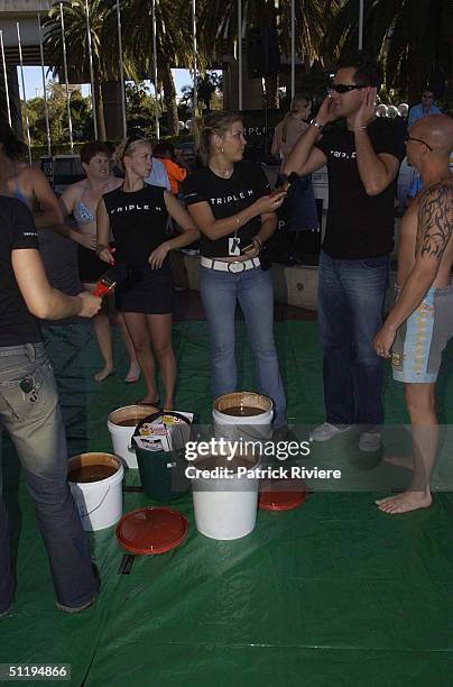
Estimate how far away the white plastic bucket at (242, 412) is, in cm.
343.9
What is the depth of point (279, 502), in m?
3.434
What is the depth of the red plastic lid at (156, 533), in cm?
318.0
